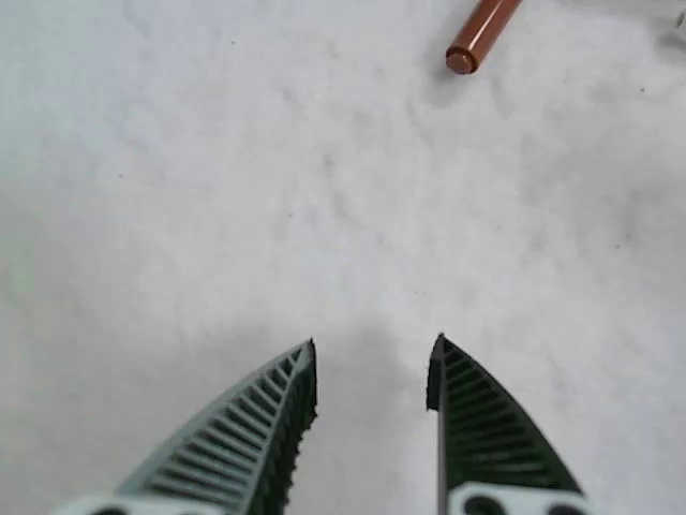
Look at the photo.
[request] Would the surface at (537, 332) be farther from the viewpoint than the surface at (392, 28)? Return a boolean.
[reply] False
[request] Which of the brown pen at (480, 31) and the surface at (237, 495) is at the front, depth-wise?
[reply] The surface at (237, 495).
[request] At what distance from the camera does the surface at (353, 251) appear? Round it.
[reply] Around 15 centimetres.
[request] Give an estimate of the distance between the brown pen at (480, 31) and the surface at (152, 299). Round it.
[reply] Around 13 centimetres.
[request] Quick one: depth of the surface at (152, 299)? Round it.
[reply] Around 15 centimetres.
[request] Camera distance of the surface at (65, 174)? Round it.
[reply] Around 16 centimetres.
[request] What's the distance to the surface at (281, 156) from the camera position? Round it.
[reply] Around 16 centimetres.
